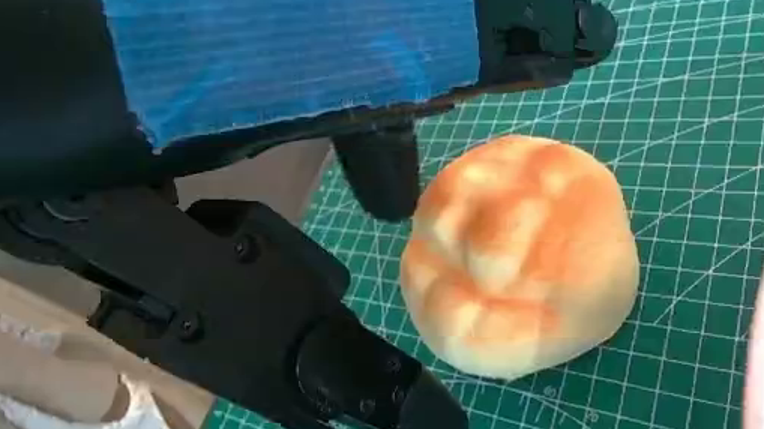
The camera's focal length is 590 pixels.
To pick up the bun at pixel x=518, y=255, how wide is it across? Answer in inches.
2.9 in, roughly.
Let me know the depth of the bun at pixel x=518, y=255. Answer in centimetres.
16.5 cm or so.
